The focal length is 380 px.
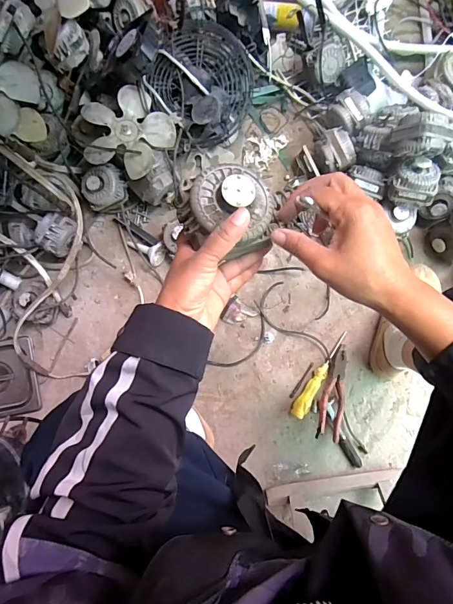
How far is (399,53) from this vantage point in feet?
2.824

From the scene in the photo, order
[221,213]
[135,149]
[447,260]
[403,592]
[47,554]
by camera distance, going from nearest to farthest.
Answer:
[403,592] < [47,554] < [221,213] < [135,149] < [447,260]

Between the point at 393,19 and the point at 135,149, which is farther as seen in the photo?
the point at 393,19

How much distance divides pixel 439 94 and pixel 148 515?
0.899 metres

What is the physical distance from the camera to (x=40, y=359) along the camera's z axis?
0.801 m

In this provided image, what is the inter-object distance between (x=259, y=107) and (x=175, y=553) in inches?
34.31

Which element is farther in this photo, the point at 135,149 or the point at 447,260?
the point at 447,260

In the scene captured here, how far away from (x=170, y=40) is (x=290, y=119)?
298mm

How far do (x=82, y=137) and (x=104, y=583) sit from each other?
0.794m

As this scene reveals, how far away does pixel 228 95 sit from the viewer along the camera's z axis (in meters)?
0.779

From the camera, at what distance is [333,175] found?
0.351 meters

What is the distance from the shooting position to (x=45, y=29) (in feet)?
2.256

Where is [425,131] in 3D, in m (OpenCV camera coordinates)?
(0.339, -0.289, 0.641)

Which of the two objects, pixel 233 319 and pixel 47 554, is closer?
pixel 47 554

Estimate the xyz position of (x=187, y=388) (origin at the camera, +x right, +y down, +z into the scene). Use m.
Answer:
(-0.034, 0.075, 0.329)

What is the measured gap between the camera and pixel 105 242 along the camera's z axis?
837 mm

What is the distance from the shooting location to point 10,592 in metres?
0.225

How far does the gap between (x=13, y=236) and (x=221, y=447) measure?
1.946ft

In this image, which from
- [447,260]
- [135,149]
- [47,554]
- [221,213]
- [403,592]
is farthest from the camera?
[447,260]

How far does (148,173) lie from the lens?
0.746 meters

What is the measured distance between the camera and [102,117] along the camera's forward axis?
2.436 ft

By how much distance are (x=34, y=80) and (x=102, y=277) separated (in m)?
0.394

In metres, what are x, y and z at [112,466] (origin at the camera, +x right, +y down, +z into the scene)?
(-0.088, 0.127, 0.292)
